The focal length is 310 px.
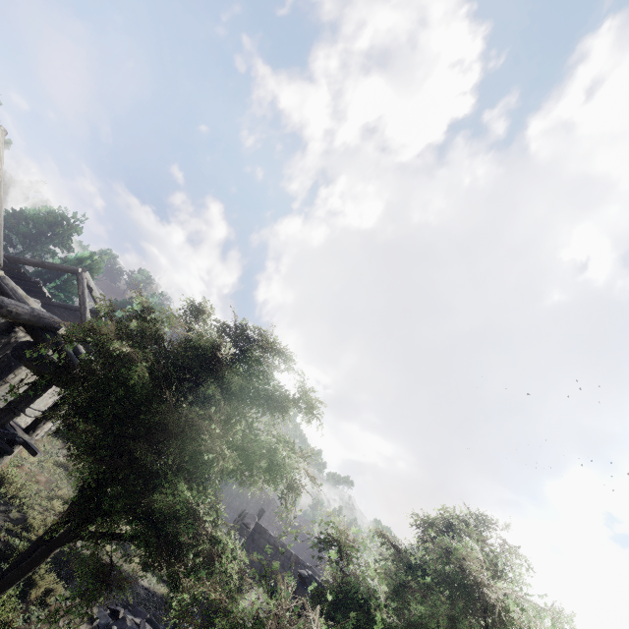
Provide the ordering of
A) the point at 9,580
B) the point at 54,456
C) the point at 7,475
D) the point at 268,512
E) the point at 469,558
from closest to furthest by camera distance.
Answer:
1. the point at 469,558
2. the point at 9,580
3. the point at 7,475
4. the point at 54,456
5. the point at 268,512

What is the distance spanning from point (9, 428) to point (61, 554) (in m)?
4.67

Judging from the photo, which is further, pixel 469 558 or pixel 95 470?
pixel 95 470

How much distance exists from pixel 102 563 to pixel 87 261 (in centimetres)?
2801

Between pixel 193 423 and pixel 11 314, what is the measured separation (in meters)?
4.80

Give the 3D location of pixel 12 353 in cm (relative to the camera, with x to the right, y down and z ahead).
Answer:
(-777, 100, 809)

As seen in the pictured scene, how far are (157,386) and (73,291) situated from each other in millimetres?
24288

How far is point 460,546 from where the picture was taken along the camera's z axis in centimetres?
391

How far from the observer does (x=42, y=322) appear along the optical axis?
8.08 m

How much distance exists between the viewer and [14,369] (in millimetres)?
7969

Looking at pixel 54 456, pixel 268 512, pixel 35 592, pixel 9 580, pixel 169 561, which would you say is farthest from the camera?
pixel 268 512

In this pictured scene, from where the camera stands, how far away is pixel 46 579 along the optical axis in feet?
30.4

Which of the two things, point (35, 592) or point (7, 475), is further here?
point (7, 475)

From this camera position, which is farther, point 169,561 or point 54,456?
point 54,456

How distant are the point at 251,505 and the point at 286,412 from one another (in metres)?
40.0

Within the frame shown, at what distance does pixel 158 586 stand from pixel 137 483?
11.5 meters

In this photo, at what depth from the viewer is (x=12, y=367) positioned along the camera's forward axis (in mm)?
7902

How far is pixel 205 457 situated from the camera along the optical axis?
5891mm

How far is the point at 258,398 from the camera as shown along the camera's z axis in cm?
898

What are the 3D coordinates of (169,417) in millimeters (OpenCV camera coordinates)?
(-3165, 2243, 6867)

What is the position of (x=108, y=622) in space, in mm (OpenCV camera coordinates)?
(-6358, 9514, 9711)

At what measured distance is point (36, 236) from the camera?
31.0 meters

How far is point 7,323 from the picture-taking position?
9828 millimetres
